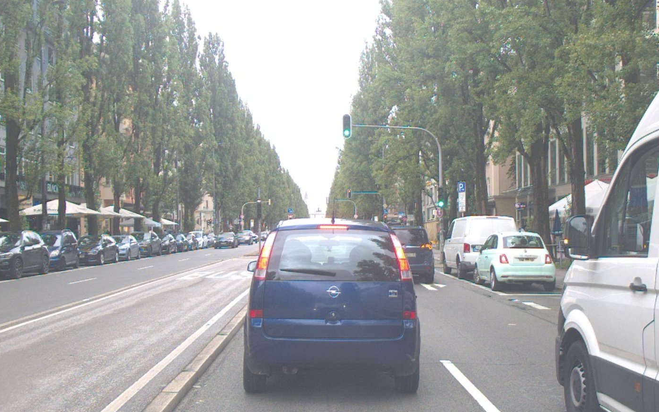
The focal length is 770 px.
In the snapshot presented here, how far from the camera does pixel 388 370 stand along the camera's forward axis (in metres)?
7.08

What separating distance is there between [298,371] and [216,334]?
360 cm

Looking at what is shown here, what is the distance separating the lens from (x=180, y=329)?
36.2ft

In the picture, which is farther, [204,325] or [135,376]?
[204,325]

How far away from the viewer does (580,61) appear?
18701 mm

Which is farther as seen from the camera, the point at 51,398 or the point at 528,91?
the point at 528,91

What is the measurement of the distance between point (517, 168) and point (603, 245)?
6129 centimetres

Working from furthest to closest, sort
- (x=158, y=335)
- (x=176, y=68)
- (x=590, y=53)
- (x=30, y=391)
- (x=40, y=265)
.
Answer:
1. (x=176, y=68)
2. (x=40, y=265)
3. (x=590, y=53)
4. (x=158, y=335)
5. (x=30, y=391)

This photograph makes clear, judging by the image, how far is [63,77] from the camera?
42.8 meters

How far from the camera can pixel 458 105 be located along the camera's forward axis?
54168 millimetres

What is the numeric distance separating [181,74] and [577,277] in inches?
2982

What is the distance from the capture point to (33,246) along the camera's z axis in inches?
1122

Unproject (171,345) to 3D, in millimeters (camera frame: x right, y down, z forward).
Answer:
(-1970, 1654, 9501)

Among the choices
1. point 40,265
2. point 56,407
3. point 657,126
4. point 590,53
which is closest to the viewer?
point 657,126

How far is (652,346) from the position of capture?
15.3 ft

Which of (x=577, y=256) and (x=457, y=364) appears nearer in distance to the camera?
(x=577, y=256)

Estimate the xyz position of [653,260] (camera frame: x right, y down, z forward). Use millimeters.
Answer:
(2021, 323, 4749)

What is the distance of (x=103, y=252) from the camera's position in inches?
1497

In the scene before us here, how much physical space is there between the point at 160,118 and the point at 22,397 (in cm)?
6553

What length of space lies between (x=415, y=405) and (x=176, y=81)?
7651 cm

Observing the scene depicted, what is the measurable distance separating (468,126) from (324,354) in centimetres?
4107

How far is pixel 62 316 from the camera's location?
505 inches

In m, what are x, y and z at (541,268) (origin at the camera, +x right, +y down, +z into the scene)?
(5.43, 1.52, 19.50)
